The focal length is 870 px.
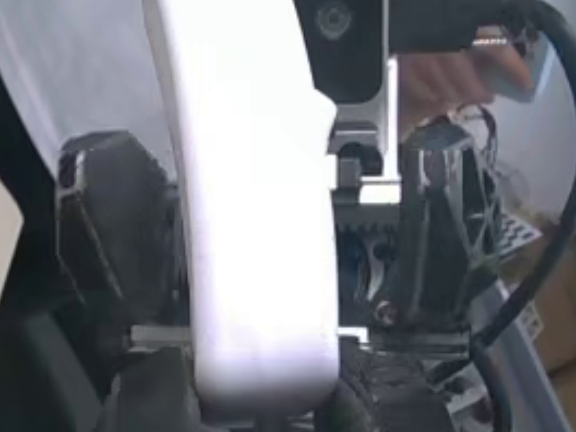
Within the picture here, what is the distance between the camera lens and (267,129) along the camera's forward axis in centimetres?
9.3

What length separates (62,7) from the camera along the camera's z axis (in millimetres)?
786

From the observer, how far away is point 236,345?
84 millimetres

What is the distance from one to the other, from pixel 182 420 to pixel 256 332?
0.041 ft

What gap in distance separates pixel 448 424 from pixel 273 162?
0.032m

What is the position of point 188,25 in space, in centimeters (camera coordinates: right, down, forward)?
(-1.1, -2.1, 9.6)

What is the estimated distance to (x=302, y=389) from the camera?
87 millimetres

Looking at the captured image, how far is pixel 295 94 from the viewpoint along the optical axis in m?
0.096

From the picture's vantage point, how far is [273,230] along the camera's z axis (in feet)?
0.293

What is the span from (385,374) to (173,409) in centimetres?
2.2

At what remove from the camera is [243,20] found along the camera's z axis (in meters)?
0.098

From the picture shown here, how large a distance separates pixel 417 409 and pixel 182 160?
0.035 m

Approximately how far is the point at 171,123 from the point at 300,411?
0.034 metres

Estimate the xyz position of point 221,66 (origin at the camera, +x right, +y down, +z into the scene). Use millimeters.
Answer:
(-7, -16, 94)

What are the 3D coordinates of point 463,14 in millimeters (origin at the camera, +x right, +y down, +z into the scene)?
(38, -44, 201)

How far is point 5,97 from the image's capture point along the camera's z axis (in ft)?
2.644

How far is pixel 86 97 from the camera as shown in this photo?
799 mm
